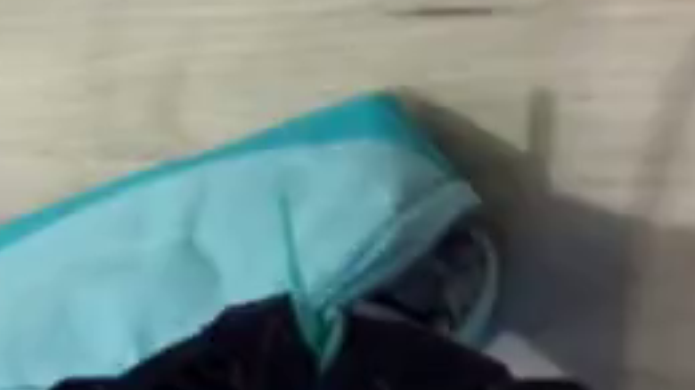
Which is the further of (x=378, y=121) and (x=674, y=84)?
(x=378, y=121)

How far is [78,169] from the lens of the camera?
349 mm

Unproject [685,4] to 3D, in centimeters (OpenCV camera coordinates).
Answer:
(7.9, -4.4, 23.4)

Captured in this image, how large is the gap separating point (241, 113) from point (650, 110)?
0.410ft

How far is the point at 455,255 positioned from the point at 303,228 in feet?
0.122

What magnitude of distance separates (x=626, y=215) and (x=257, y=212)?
93mm

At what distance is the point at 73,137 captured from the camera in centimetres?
34.7

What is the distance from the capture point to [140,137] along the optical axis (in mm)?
331

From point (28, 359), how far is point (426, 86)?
0.426ft

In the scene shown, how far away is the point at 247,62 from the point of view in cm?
30.2

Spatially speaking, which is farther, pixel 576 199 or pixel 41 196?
pixel 41 196

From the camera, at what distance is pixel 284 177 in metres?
0.250

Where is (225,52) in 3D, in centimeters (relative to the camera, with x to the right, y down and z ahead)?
(-3.8, -4.4, 30.6)

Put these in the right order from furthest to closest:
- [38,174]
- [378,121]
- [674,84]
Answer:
[38,174], [378,121], [674,84]

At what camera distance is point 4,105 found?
0.365 m

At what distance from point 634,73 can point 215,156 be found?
11.7 cm

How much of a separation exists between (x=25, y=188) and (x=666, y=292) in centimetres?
23.6

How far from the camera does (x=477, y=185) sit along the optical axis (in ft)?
0.881

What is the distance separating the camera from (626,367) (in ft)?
0.835

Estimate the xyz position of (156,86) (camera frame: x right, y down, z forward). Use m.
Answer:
(-0.063, -0.036, 0.323)

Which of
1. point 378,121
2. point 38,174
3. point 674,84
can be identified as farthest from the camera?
point 38,174

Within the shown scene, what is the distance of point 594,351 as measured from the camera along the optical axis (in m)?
0.258
